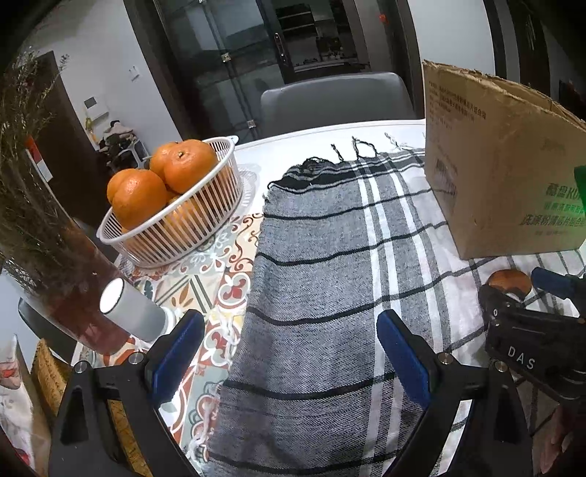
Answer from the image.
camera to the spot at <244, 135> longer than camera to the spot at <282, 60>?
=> Yes.
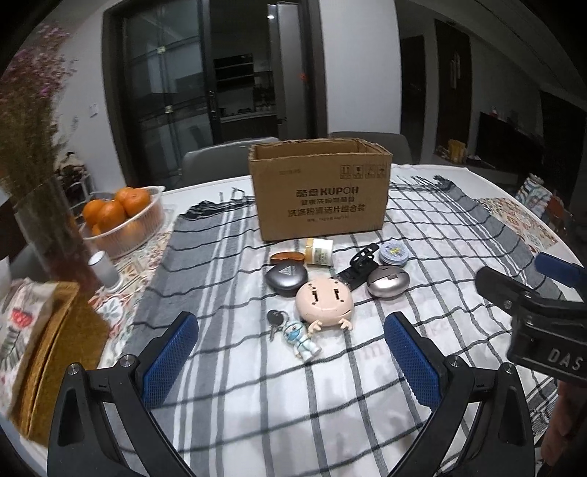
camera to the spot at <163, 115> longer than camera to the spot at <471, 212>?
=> Yes.
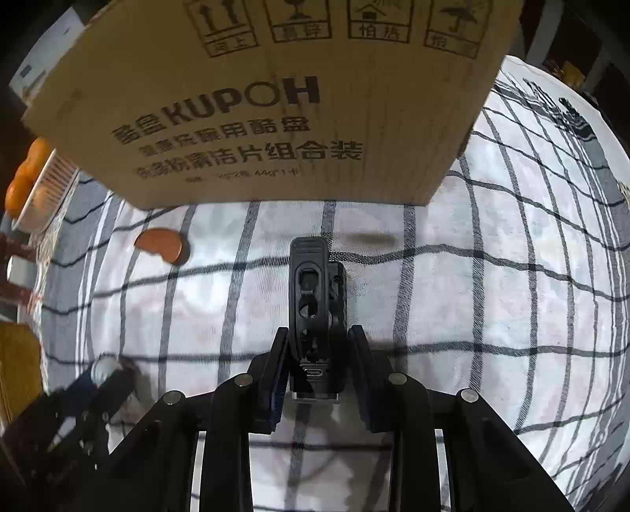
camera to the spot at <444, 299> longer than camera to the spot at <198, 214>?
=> No.
